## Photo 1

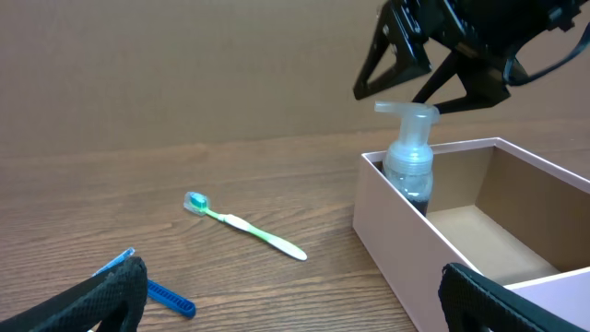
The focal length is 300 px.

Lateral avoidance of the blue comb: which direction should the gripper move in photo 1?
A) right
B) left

A

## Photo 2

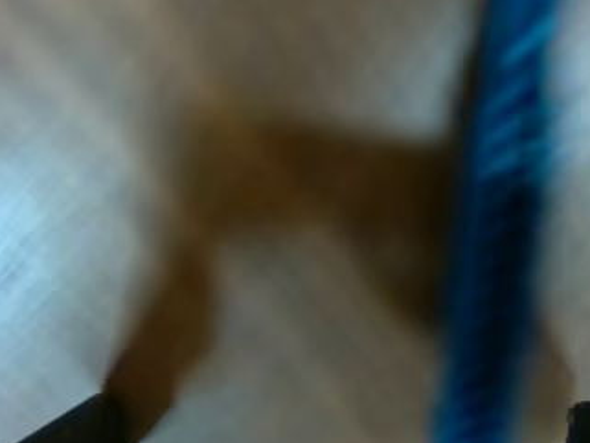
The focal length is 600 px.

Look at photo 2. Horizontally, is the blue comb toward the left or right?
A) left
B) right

B

